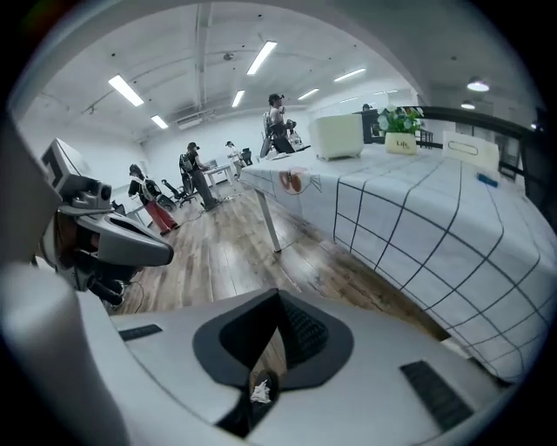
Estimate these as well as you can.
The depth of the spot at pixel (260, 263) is 1079 mm.
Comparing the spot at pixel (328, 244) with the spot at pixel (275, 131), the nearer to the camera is the spot at pixel (328, 244).
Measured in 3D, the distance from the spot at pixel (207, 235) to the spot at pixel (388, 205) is 1958 mm.
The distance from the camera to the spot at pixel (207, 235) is 1735 mm.
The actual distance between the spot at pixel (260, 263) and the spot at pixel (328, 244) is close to 596 mm.
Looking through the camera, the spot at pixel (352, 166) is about 265 mm away.
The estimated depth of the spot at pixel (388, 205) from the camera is 159 mm.
